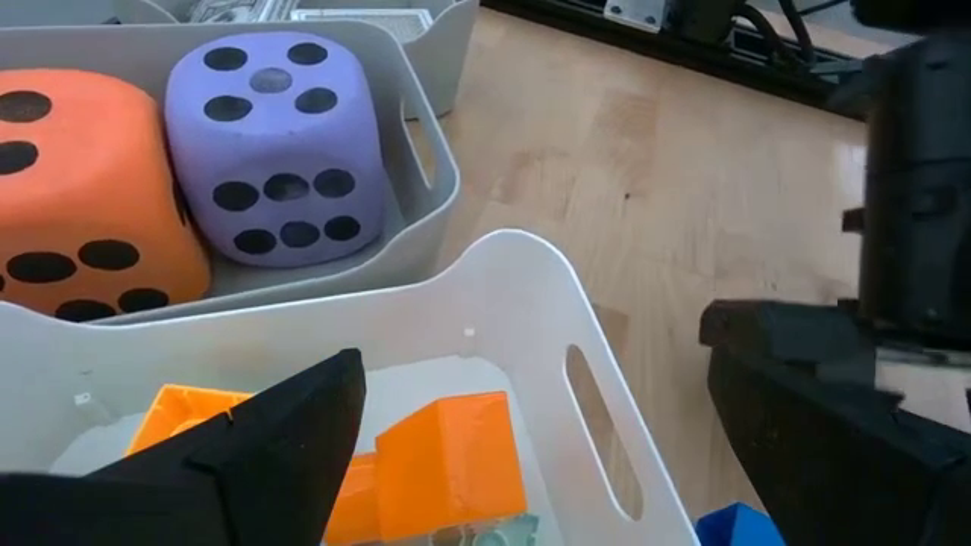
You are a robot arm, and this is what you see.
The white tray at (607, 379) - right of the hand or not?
yes

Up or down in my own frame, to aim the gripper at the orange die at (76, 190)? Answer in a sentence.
For pointing at the orange die at (76, 190), the required vertical shift in the gripper's own frame is up.

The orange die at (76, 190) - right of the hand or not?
no

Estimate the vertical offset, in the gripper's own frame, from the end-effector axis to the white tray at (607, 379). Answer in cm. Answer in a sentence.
The up/down move of the end effector in its own frame that lines it up with the white tray at (607, 379) is 2.4 cm down.

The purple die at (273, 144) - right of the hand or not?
no

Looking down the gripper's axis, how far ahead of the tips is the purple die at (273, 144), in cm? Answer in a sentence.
Ignoring sideways offset, the purple die at (273, 144) is ahead of the fingertips along the gripper's pointing direction by 9.4 cm.

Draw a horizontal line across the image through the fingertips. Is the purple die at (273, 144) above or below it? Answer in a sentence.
In the image, the purple die at (273, 144) is above the fingertips.

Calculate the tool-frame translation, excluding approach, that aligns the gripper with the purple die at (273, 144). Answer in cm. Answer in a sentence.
To line the gripper up with the purple die at (273, 144) in its own frame, it should move 9.2 cm to the left and 3.9 cm up.

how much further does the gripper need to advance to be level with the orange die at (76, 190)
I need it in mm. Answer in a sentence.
Counting only the direction the gripper points, the orange die at (76, 190) is ahead of the jaw tips by 58 mm.

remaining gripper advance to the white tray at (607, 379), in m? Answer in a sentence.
Along the tool axis, the white tray at (607, 379) sits beyond the tool tip by 0.031 m.

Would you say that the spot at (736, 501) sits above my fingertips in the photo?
No.

